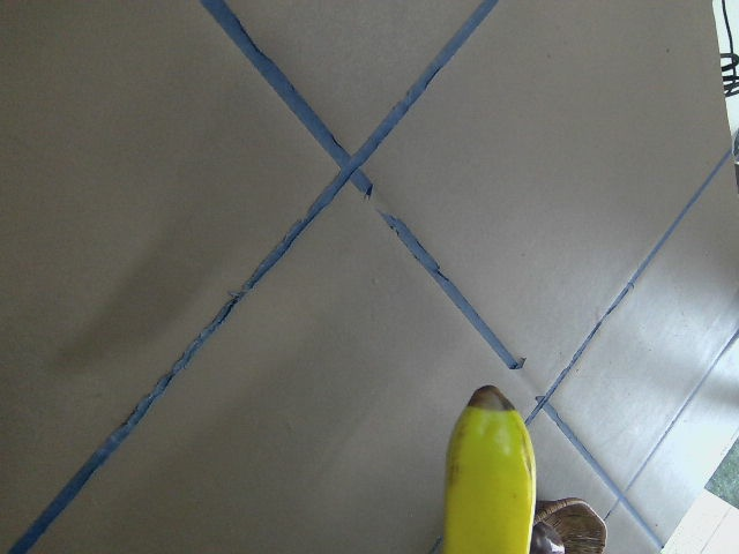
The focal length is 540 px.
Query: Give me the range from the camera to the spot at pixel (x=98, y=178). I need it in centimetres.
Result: Around 26.8 centimetres
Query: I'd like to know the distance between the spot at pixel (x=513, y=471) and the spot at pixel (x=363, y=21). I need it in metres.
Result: Around 0.266 metres
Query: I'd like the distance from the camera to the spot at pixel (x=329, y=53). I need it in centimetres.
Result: Around 31.6 centimetres
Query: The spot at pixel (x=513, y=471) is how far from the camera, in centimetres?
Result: Around 17.6 centimetres
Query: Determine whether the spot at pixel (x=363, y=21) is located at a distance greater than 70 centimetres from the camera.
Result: Nope
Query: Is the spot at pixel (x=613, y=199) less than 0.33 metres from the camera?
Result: Nope
